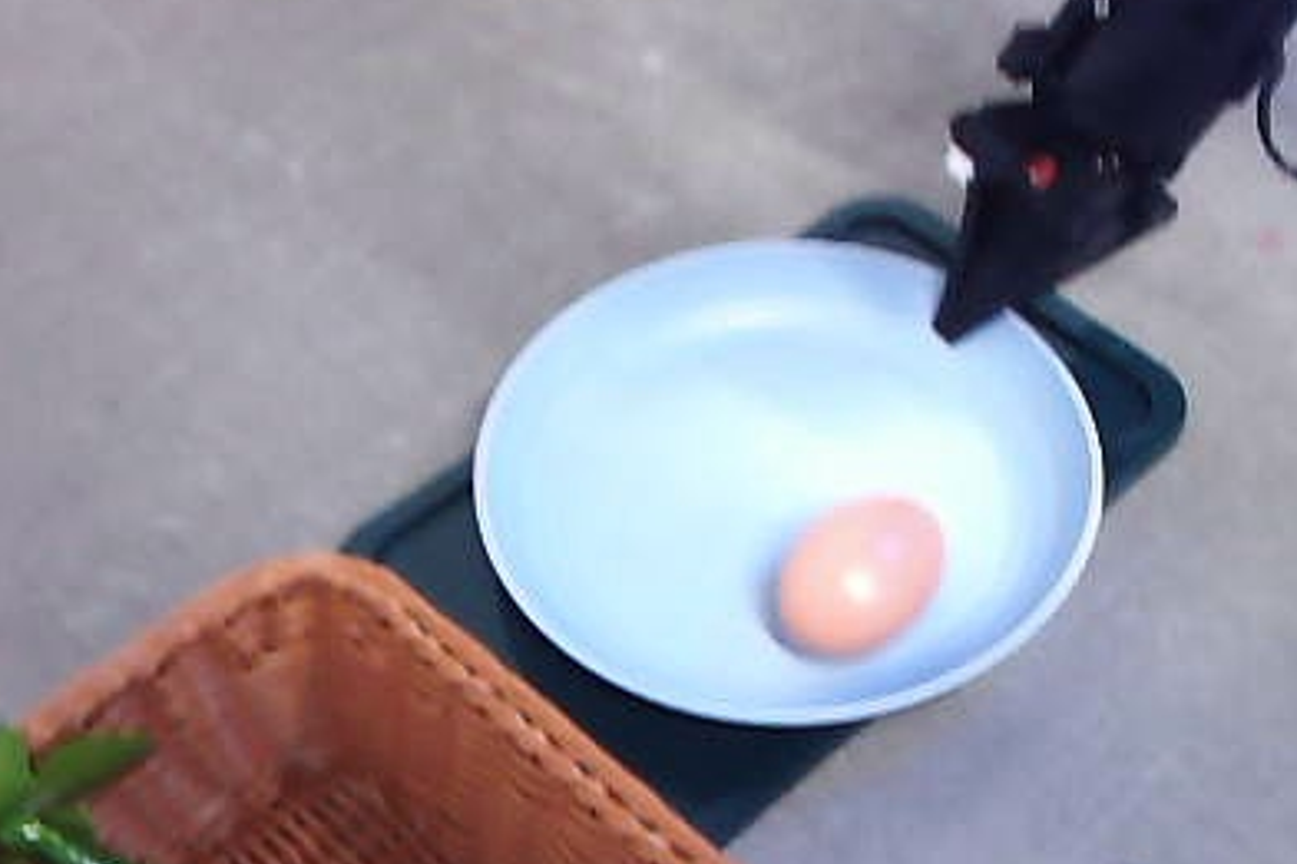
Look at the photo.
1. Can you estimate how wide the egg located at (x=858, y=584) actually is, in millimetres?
51 mm
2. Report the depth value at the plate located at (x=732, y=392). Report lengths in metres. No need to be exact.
0.54 m
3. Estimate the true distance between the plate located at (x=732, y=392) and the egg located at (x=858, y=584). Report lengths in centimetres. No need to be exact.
12 cm
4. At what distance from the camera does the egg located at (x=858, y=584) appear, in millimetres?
458 mm
